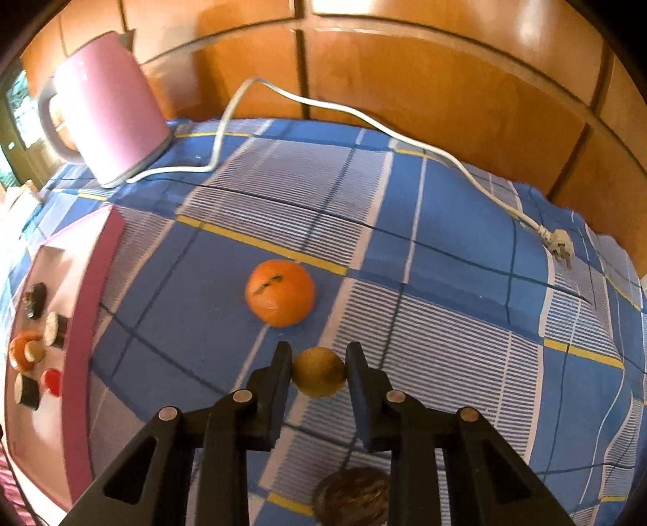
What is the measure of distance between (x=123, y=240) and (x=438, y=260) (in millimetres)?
292

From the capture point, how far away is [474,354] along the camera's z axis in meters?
0.14

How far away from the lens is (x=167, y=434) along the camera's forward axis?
5.3cm

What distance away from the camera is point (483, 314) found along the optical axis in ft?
0.49

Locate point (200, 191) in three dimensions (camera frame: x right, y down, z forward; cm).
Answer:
(-11.8, -9.2, 21.8)

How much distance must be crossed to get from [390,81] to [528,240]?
9.15 inches

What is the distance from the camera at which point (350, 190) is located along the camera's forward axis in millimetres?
212

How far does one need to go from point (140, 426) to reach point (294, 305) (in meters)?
0.14

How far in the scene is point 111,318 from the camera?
151mm

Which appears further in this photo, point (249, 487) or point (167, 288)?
point (167, 288)

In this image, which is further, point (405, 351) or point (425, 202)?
point (425, 202)

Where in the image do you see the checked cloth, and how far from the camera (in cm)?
(465, 283), 16.4 cm

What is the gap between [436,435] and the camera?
61 mm

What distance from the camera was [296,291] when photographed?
13.5 centimetres

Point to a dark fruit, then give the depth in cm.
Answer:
(350, 496), 8.5 cm

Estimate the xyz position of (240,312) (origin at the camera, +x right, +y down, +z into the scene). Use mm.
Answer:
(-51, 19, 158)

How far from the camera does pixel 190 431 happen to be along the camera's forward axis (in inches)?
2.40

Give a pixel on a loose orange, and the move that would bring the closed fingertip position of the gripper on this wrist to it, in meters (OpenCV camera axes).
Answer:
[280,292], offset (-0.021, -0.031, 0.003)

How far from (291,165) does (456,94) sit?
0.712 ft

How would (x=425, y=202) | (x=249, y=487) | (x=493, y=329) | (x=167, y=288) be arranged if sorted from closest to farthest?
1. (x=249, y=487)
2. (x=493, y=329)
3. (x=167, y=288)
4. (x=425, y=202)

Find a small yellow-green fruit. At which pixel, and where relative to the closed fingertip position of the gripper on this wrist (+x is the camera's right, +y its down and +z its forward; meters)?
(318, 371), offset (-0.001, 0.004, -0.021)
